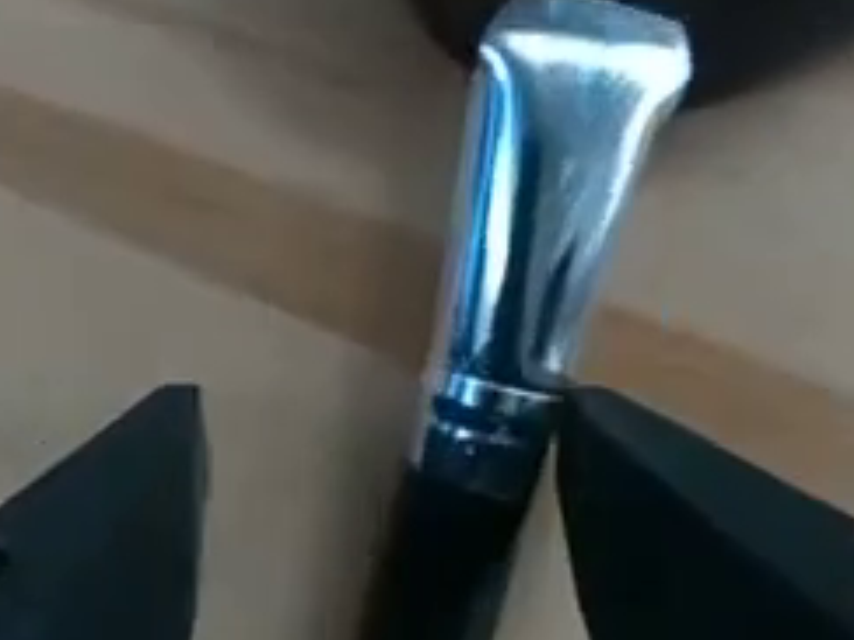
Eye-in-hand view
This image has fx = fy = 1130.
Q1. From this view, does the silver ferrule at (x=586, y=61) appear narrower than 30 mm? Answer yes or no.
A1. yes

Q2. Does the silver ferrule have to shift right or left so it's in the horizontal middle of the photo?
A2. left

